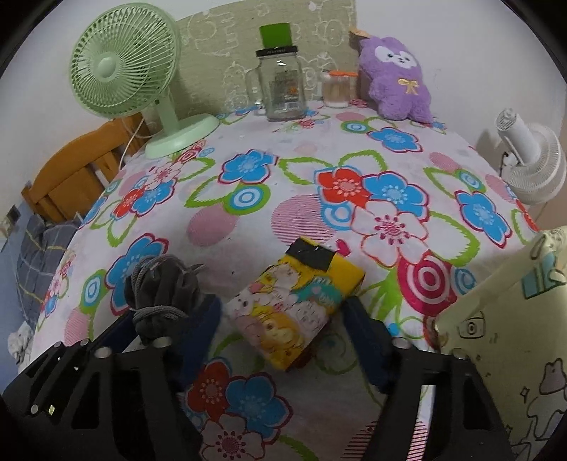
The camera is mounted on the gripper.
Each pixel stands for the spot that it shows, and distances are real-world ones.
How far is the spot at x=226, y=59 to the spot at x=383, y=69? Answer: Between the spot at x=226, y=59 and the spot at x=383, y=69, the distance is 33.4 cm.
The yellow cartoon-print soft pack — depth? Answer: The yellow cartoon-print soft pack sits 11.3 cm from the camera.
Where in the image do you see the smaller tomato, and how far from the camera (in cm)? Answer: The camera can't see the smaller tomato from here.
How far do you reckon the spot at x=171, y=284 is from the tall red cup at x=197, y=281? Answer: There isn't a tall red cup in this view.
